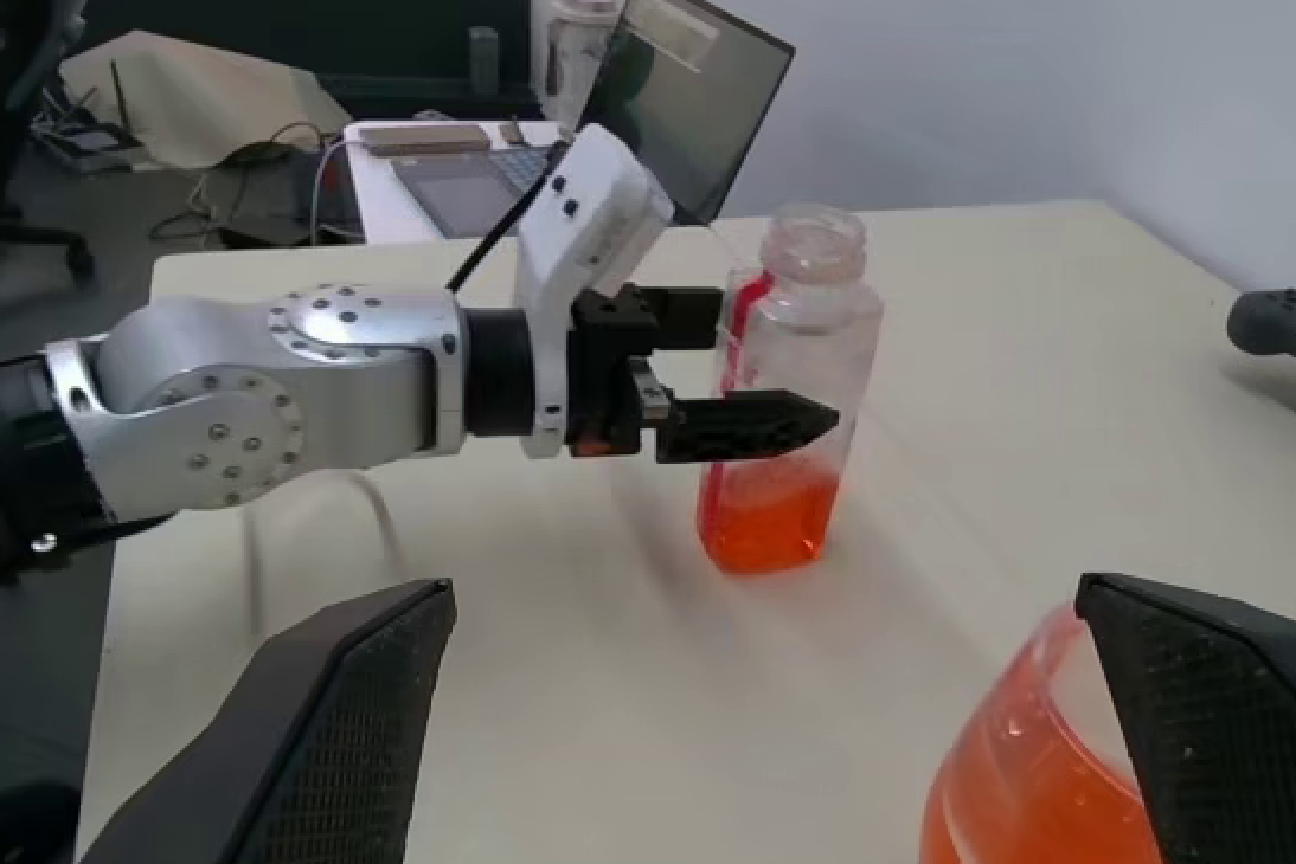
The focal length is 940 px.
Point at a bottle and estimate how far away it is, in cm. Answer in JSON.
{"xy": [799, 320], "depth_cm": 34.5}
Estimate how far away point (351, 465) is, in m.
0.341
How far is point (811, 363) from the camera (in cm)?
35.5
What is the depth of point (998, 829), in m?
0.178
